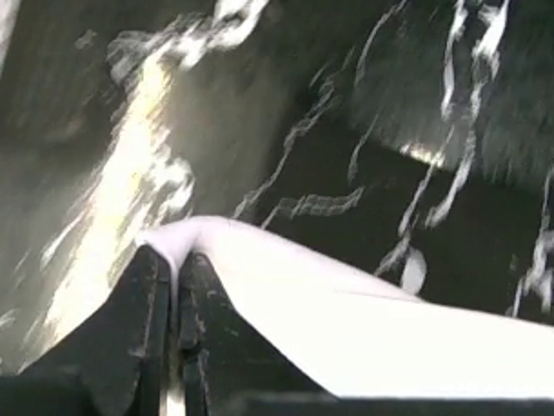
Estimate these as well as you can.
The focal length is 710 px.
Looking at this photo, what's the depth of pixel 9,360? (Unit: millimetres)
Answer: 309 mm
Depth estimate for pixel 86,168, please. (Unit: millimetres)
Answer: 283 mm
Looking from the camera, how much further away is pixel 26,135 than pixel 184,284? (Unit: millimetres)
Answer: 158 mm
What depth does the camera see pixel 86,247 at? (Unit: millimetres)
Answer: 292 mm
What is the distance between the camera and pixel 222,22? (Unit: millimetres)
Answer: 265 mm
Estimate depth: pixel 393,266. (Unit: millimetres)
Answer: 288 mm
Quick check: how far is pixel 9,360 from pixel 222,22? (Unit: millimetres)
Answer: 176 mm
